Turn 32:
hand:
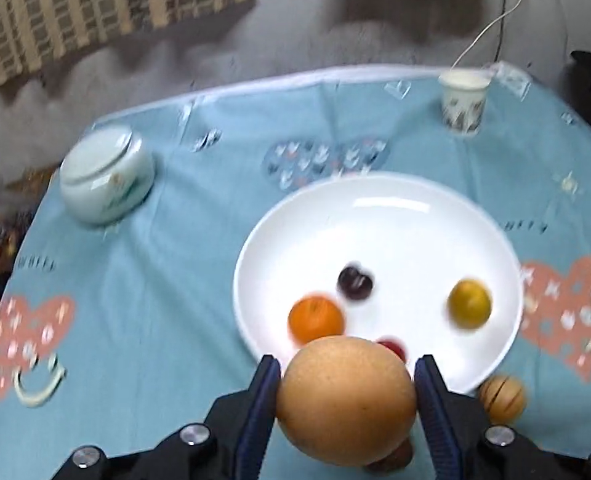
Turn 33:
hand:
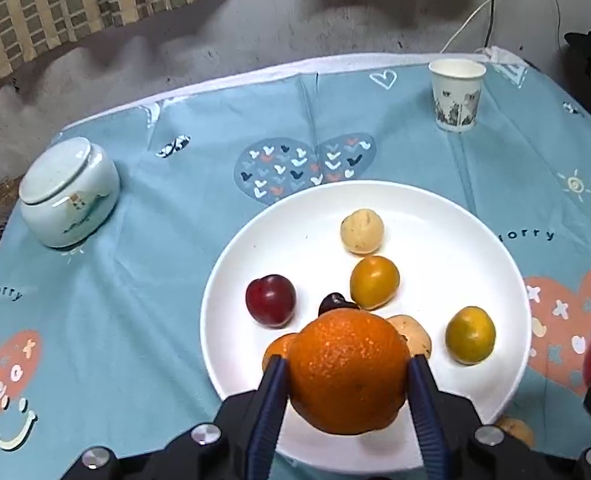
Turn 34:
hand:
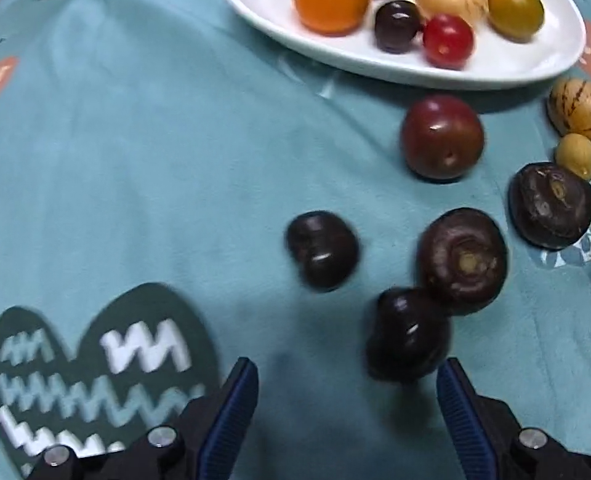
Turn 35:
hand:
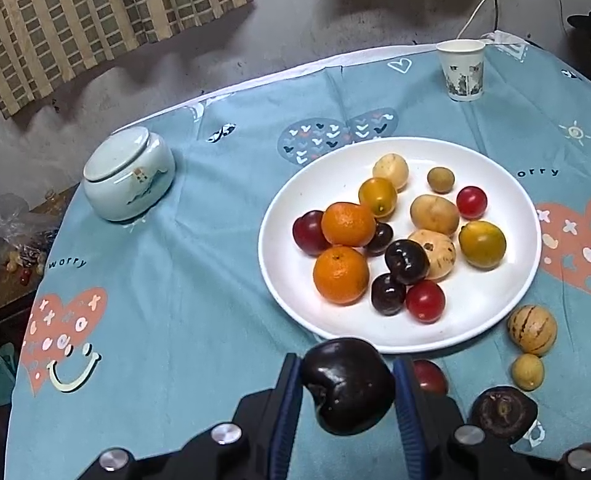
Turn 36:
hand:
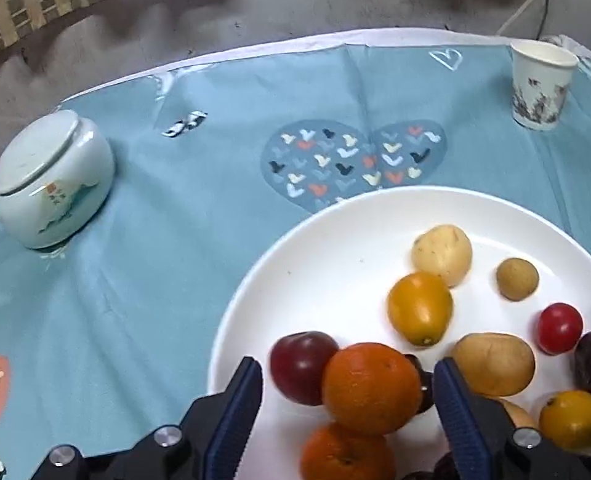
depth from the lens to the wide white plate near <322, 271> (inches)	9.4
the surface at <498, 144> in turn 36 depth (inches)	12.2
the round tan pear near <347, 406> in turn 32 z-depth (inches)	3.8
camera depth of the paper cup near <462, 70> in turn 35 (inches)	17.9
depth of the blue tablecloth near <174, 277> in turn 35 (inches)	15.2
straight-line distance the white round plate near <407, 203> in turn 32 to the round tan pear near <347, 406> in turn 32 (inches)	12.6
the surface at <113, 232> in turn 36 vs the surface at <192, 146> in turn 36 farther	surface at <192, 146> in turn 36
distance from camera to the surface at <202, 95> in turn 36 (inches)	16.3
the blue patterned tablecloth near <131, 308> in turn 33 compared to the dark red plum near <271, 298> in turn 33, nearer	dark red plum
